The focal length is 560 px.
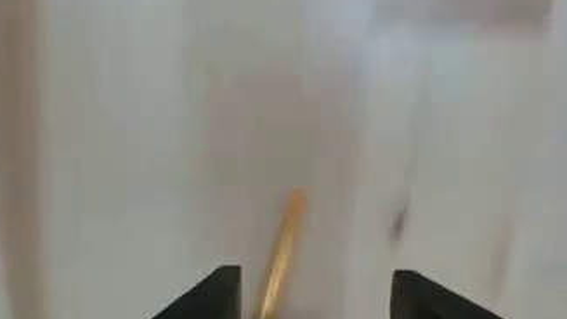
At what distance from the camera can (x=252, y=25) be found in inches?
5.02

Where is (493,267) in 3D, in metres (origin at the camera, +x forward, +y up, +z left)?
(0.156, -0.030, -0.058)

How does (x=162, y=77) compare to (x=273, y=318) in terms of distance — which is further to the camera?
(x=273, y=318)

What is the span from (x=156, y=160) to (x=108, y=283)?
34mm

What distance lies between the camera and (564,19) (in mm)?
141

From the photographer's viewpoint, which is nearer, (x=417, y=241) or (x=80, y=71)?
(x=80, y=71)

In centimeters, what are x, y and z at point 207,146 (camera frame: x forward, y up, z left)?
(13.2, 0.3, 1.8)

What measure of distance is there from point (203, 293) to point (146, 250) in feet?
0.167

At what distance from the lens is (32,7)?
11.8 centimetres

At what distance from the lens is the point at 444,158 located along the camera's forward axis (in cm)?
14.5

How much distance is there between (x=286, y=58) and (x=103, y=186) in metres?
0.052

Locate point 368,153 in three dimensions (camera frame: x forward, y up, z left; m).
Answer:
(0.141, 0.001, -0.021)

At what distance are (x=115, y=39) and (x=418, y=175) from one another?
0.263 feet

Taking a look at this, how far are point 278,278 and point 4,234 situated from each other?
0.067m

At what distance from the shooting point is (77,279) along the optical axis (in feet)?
0.443

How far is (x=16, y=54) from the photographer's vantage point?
0.120 m

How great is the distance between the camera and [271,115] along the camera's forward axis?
13.4 cm

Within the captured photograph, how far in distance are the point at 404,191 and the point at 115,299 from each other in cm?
7.8

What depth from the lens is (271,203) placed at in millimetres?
139

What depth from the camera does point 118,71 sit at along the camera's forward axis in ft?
0.409

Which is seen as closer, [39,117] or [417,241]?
[39,117]
